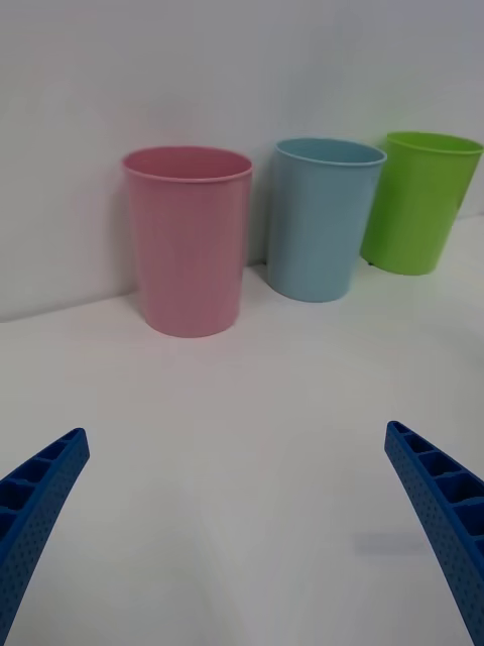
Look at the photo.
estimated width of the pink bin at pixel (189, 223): 0.146 m.
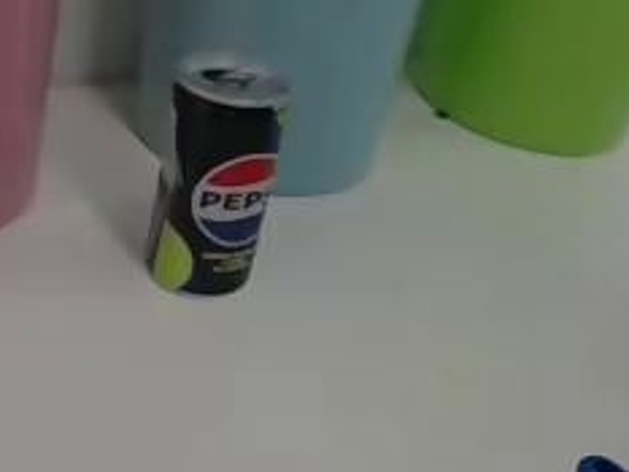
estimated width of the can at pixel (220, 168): 0.050 m.
